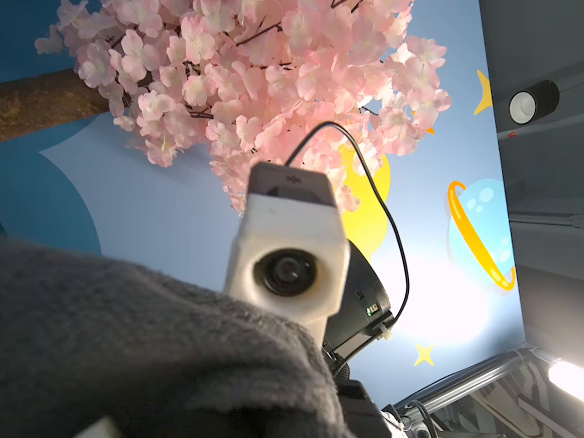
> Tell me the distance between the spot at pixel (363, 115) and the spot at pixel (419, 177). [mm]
329 mm
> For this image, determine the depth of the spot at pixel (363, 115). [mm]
400 mm
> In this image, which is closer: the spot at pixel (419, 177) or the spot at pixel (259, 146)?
The spot at pixel (259, 146)
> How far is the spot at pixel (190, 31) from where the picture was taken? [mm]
366 mm
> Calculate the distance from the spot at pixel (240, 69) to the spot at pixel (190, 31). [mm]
59 mm
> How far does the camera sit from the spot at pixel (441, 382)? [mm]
737 mm
